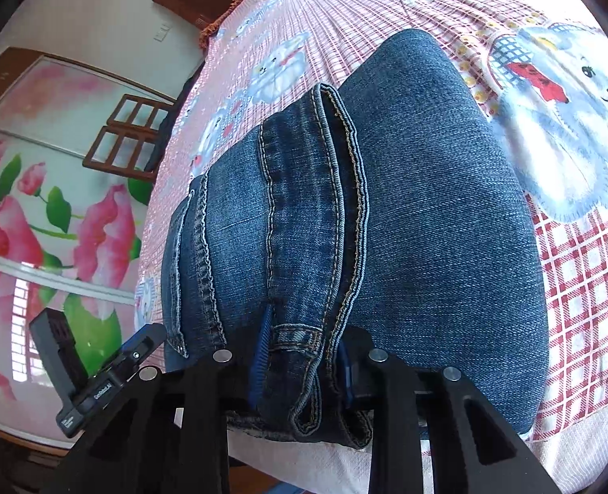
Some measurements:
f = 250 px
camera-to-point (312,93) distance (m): 0.106
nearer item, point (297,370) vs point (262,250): point (297,370)
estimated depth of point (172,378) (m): 0.065
